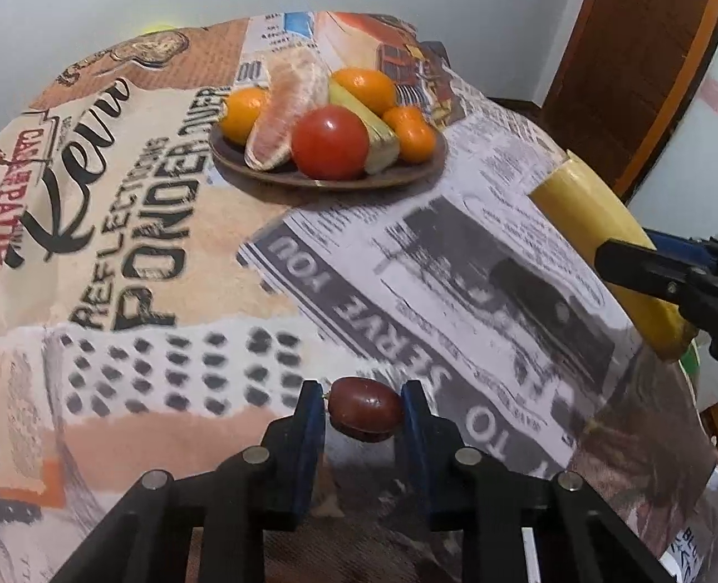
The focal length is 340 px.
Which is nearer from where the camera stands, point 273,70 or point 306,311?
point 306,311

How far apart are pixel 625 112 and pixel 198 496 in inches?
83.91

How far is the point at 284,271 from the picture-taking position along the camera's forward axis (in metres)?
0.183

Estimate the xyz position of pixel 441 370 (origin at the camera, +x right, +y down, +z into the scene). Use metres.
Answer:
(0.039, 0.037, 0.156)

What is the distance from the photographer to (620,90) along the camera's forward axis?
1191 millimetres

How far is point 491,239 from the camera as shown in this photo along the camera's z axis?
0.224m

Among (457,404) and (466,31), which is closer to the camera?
(457,404)

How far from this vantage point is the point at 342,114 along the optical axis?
18.4cm

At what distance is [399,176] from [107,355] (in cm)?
20.8

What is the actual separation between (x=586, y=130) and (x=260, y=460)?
2.212 meters

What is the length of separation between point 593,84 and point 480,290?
207.2 cm

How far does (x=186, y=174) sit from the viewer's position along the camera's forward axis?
22.2 centimetres

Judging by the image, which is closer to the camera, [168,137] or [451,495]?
[451,495]

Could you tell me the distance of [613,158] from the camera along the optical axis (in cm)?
141.3

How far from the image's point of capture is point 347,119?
18.4cm

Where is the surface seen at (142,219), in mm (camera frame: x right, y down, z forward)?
(-144, -49, 192)

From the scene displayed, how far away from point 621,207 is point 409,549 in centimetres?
16.7

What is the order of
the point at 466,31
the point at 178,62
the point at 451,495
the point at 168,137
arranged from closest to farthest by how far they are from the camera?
the point at 451,495 → the point at 168,137 → the point at 178,62 → the point at 466,31

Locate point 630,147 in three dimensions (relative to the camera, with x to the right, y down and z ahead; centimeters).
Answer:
(145.2, -79.5, 128.5)

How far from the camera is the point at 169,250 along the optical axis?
18.2 centimetres

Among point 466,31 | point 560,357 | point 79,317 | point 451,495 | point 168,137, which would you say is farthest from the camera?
point 466,31

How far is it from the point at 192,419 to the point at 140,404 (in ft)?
0.088

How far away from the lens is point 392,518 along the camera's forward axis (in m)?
0.104
